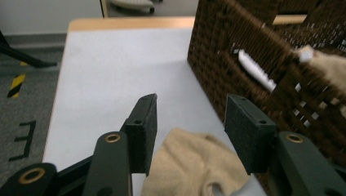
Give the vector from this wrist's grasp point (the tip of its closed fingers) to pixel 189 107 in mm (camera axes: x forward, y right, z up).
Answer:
(133, 13, -5)

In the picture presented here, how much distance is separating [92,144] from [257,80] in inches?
9.85

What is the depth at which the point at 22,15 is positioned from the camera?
3.832ft

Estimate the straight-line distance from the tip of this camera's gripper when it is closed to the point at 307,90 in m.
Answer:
0.085

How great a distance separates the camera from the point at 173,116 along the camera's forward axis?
0.762ft

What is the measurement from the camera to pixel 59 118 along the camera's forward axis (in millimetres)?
212

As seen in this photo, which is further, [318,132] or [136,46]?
[136,46]

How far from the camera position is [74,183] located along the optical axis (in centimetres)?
6.1

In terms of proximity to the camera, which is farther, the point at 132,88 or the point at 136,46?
the point at 136,46

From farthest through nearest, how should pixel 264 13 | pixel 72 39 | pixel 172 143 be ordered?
pixel 72 39, pixel 264 13, pixel 172 143

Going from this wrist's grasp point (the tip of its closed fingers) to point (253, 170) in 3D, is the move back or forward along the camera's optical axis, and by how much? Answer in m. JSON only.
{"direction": "back", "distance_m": 0.037}

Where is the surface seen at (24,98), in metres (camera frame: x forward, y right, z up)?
(0.976, -0.829, -0.002)

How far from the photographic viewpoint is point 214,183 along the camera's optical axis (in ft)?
0.582

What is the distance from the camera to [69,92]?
0.240m

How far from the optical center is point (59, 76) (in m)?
0.260

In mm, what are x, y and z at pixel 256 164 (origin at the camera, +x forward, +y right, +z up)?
(76, 36, -29)

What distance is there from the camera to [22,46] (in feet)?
4.120

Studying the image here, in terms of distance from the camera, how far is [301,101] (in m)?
0.129

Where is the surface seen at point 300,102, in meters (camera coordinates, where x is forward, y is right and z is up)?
(0.130, 0.094, -0.003)

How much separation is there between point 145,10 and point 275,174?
209.0cm

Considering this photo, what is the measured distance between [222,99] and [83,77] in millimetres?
202

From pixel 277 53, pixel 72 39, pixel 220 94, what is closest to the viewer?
pixel 277 53

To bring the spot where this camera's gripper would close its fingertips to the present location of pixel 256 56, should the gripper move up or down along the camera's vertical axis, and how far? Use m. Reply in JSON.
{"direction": "up", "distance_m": 0.045}

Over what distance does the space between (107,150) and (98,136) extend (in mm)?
157

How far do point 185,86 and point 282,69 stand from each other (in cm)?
15.2

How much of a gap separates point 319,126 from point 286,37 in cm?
28.0
